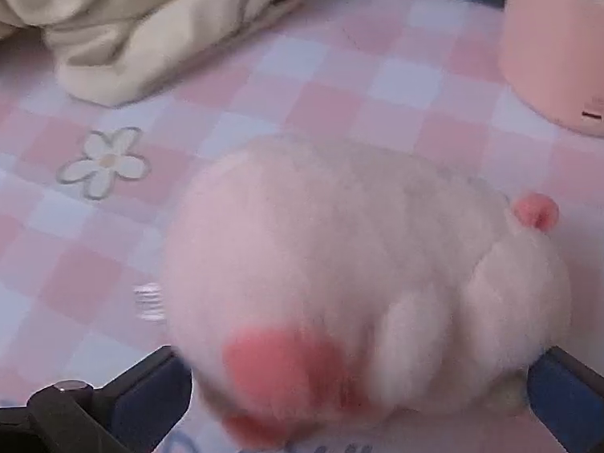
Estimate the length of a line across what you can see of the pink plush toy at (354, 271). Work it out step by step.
Physical span ~ 6.3 cm
Opposite edges: (330, 137), (381, 419)
Span in the image = sqrt((381 - 330)**2 + (419 - 137)**2) = 287 px
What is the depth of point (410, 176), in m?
0.129
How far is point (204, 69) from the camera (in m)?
0.257
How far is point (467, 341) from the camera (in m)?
0.120
